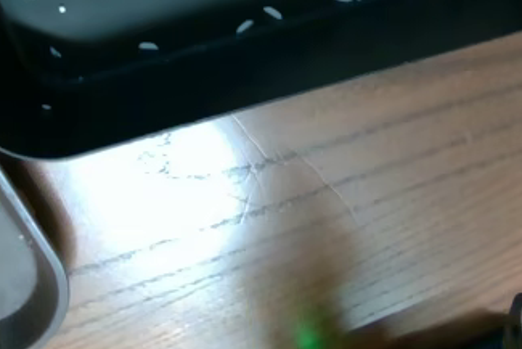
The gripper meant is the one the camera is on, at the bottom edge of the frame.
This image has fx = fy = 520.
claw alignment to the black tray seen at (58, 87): left by 0.07 m, up by 0.01 m
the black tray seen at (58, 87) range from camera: 0.19 m
